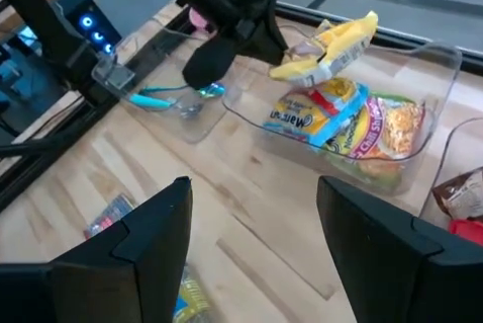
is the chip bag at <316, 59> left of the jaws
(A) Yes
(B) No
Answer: B
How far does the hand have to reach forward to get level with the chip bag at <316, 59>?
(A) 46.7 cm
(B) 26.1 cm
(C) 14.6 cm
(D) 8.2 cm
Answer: B
